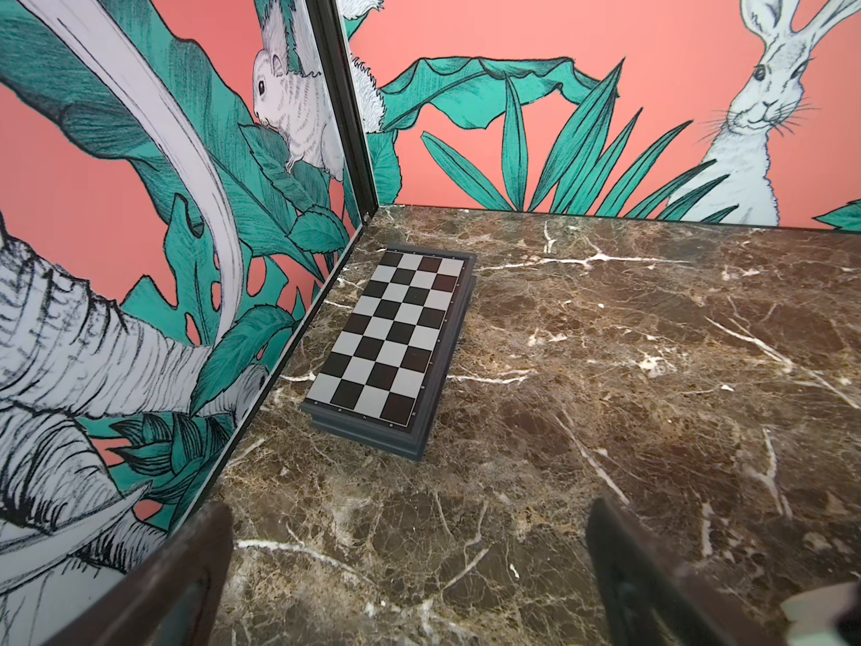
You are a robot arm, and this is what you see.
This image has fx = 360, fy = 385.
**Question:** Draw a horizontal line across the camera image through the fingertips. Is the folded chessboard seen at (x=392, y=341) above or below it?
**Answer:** Above

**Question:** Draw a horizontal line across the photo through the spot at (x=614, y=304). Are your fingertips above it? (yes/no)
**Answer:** No

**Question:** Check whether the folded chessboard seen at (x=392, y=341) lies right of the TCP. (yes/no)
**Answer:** No

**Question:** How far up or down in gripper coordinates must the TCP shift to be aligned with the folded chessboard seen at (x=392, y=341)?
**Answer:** 117 mm down

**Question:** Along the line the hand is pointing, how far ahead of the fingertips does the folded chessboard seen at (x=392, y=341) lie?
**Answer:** 282 mm

